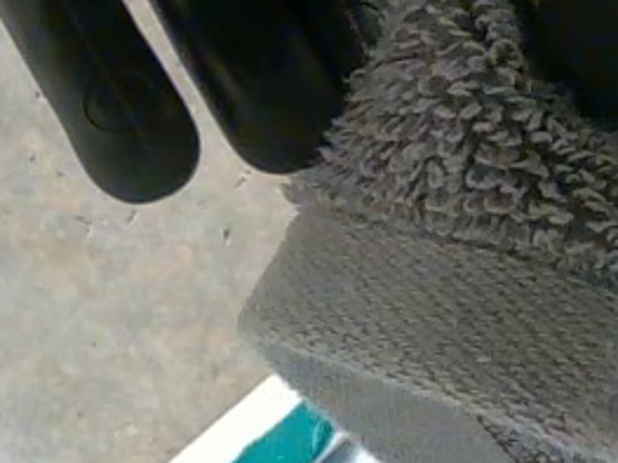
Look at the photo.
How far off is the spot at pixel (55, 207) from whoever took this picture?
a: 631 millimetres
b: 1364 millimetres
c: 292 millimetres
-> a
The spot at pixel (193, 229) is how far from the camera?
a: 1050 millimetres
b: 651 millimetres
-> b
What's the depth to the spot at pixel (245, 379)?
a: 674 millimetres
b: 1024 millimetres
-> a
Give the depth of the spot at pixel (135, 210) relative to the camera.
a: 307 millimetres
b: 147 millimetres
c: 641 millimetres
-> c
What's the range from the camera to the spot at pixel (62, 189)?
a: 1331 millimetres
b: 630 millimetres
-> b
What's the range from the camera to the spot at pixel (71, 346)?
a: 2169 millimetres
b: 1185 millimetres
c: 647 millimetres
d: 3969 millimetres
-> c
